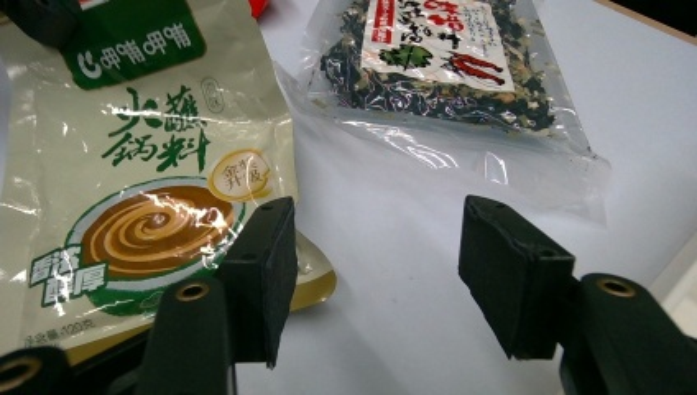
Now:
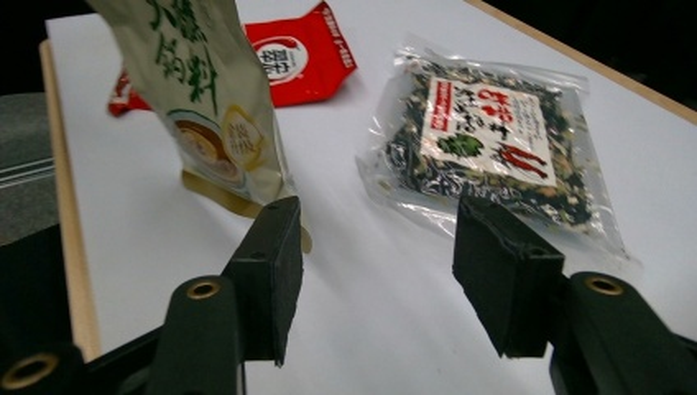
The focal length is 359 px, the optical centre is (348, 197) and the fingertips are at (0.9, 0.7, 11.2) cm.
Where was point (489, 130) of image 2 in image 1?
[438, 40]
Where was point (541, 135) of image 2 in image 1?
[496, 42]
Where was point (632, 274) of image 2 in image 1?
[599, 175]
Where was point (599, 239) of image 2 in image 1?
[563, 141]
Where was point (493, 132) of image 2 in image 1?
[443, 41]
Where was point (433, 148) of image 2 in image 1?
[375, 61]
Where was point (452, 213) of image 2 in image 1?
[399, 126]
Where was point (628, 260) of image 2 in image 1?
[595, 160]
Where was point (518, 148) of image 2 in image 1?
[471, 56]
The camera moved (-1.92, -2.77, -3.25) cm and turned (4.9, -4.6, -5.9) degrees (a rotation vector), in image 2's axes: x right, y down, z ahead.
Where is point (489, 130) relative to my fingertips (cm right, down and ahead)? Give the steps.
In image 1: (438, 40)
Lens distortion: small
Without the rotation = (438, 40) rotated by (-4.9, 4.6, 5.9) degrees = (480, 83)
Shift in y = 83 - 130 = -47 px
Pixels from centre = 83 - 197 = -114 px
Depth = (focal length * move down - pixels from centre * move ahead) / shift = (359 * (-2.77) - (-114) * (-3.25)) / (-47) = (-994.43 - 370.5) / (-47) = -1364.93 / (-47) = 29.0 cm
Right of the camera = (x - centre x) * depth / focal length = (489 - 348) * 29.0 / 359 = 11.4 cm
Down from the camera = (y - centre y) * depth / focal length = (130 - 197) * 29.0 / 359 = -5.4 cm
From the fingertips = (right, down, depth) - fingertips = (11.4, -5.4, 29.0) - (0.9, 0.7, 11.2) = (10.5, -6.1, 17.8) cm
Would closing now pinch that exact spot? no
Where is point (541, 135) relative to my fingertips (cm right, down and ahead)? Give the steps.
In image 1: (496, 42)
Lens distortion: small
Without the rotation = (496, 42) rotated by (-4.9, 4.6, 5.9) degrees = (540, 89)
Shift in y = 89 - 135 = -46 px
Pixels from centre = 89 - 197 = -108 px
Depth = (focal length * move down - pixels from centre * move ahead) / shift = (359 * (-2.77) - (-108) * (-3.25)) / (-46) = (-994.43 - 351) / (-46) = -1345.43 / (-46) = 29.2 cm
Right of the camera ~ 15.9 cm
Down from the camera ~ -5.1 cm
From the fingertips = (right, down, depth) - fingertips = (15.9, -5.1, 29.2) - (0.9, 0.7, 11.2) = (15.0, -5.8, 18.0) cm
Would closing now pinch that exact spot? no
